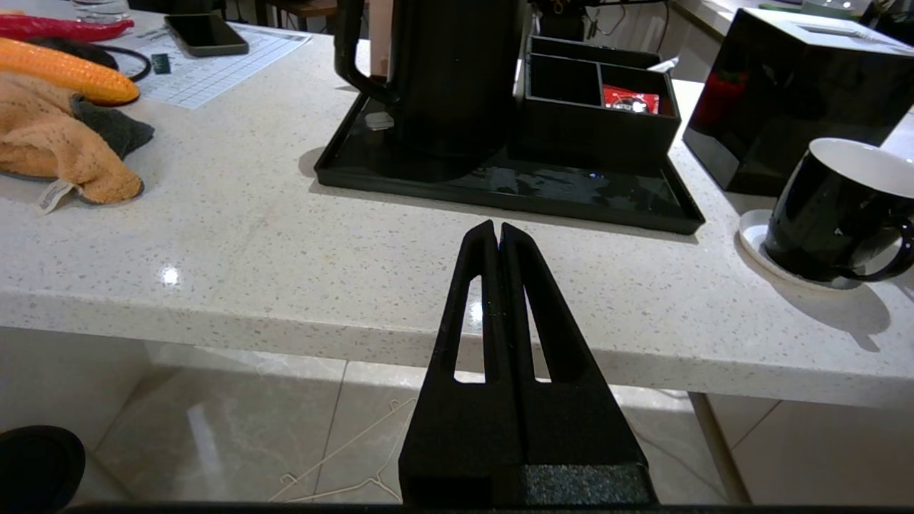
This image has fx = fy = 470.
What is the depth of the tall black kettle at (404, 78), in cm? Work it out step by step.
True span ≈ 16.1 cm
Endpoints: (344, 78), (513, 78)
Apparent span = 513 - 344 = 169 px
Distance from the camera = focal length · true span / apparent span = 470 · 16.1 / 169 = 44.8 cm
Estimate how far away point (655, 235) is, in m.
0.423
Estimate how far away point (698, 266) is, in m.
0.395
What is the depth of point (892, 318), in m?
0.371
